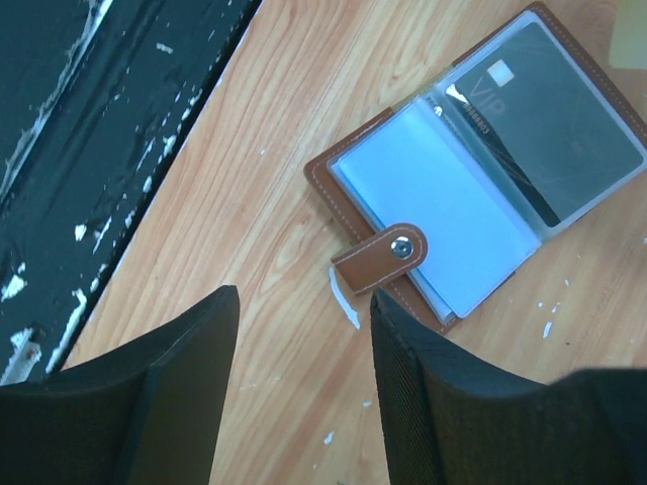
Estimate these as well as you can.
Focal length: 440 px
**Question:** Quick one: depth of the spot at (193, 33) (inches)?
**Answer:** 8.8

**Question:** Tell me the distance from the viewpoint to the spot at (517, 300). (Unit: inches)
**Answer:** 8.9

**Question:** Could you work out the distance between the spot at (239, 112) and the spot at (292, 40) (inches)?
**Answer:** 1.9

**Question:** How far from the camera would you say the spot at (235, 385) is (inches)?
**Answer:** 8.7

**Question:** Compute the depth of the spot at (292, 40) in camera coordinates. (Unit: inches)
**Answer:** 8.9

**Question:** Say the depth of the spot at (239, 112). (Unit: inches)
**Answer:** 8.8

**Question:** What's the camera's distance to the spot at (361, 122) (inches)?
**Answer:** 8.9

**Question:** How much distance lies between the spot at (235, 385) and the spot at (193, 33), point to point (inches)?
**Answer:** 7.2

